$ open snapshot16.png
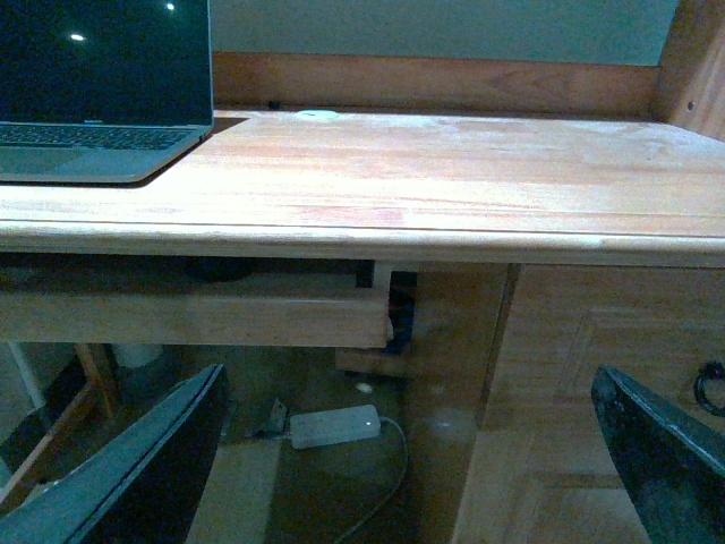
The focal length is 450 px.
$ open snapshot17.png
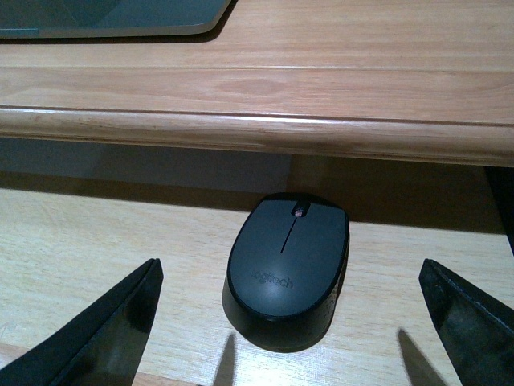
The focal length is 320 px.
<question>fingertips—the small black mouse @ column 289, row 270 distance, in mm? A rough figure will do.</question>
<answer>59 millimetres</answer>
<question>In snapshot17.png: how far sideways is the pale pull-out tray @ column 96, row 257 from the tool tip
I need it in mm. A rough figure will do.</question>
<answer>114 millimetres left</answer>
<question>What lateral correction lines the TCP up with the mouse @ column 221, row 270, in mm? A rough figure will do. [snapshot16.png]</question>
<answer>114 millimetres left</answer>
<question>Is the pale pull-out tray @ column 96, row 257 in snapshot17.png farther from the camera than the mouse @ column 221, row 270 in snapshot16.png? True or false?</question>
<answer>false</answer>
